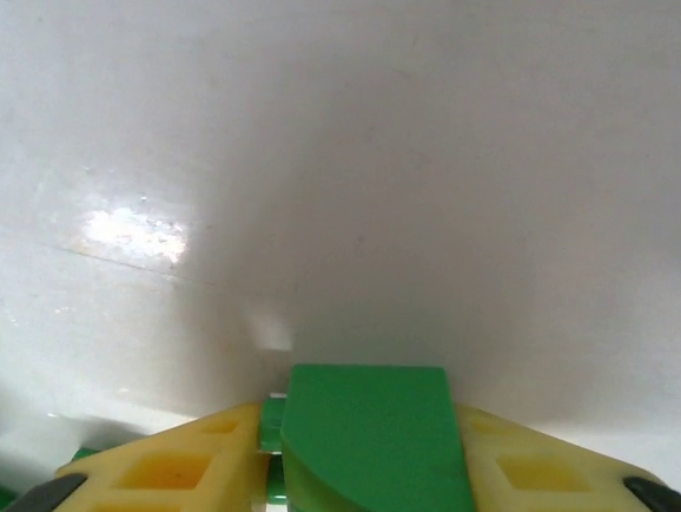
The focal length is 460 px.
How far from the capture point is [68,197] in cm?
7.1

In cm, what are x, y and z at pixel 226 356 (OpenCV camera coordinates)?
(-2.1, 1.9, 8.6)

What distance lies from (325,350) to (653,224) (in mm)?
57

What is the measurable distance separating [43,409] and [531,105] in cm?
10.7

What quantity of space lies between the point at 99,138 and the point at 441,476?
2.70 inches

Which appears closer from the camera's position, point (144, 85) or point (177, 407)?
point (144, 85)

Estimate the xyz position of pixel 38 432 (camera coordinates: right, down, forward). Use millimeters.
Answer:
(-65, 38, 99)

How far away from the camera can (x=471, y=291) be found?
77 millimetres

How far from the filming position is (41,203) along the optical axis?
0.072m

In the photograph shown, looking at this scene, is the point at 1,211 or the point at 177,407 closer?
the point at 1,211

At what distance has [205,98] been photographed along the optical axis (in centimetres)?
6.3

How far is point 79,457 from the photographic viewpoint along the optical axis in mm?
101

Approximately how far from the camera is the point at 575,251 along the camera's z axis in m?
0.072

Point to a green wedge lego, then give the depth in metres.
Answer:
(369, 447), 0.070 metres

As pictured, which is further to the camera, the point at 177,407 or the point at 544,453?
the point at 177,407

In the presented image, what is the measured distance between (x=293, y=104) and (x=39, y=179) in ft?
0.133

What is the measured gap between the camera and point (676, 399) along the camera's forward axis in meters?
0.087

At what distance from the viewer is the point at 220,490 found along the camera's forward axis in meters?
0.061
